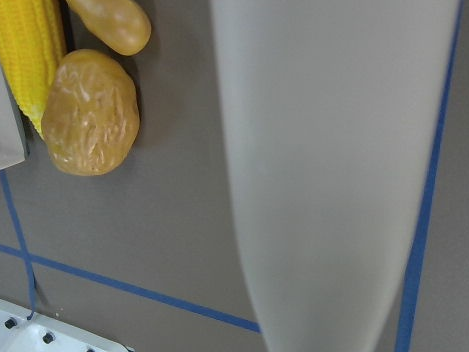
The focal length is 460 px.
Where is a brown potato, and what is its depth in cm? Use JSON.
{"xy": [90, 117], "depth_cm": 30.8}
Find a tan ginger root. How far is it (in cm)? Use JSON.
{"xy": [108, 12], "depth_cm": 29.4}
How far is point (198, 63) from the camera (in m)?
0.310
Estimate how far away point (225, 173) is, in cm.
33.9
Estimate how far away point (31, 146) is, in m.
0.419
